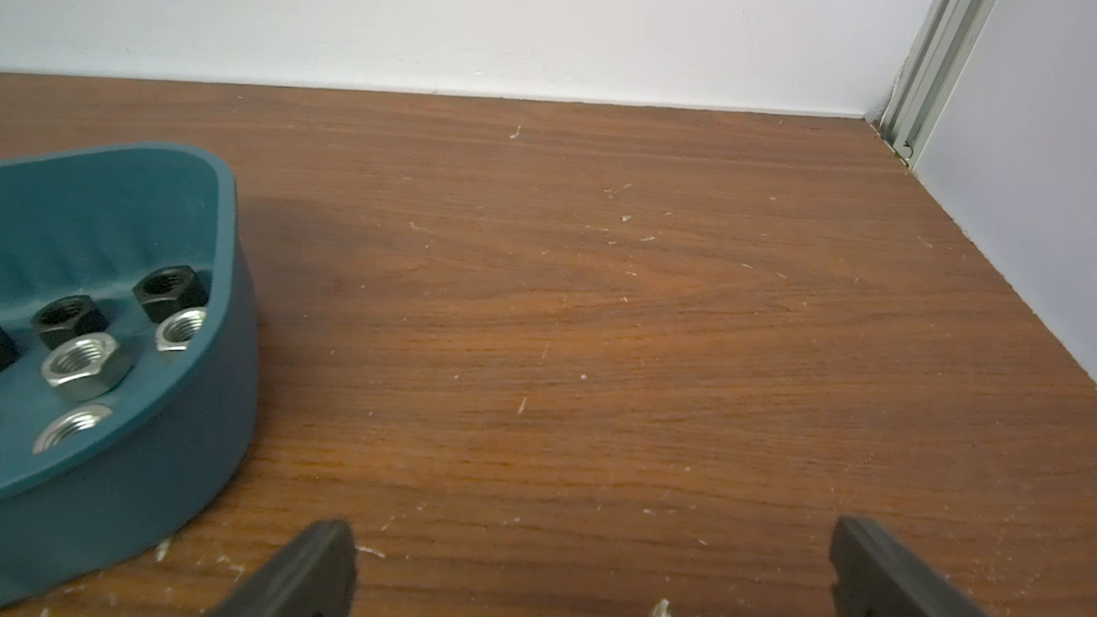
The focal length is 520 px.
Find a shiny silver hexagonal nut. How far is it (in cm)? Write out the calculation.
Location: (89, 364)
Edge pixels: (66, 342), (106, 392)
Size in the image = sqrt((106 - 66)^2 + (392 - 342)^2) = 64 px
Real size ≈ 2.7 cm
Depth = focal length * real size / size in the image = 520 * 2.7 / 64 = 21.9 cm
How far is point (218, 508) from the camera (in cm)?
18.6
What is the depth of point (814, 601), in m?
0.170
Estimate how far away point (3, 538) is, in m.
0.133
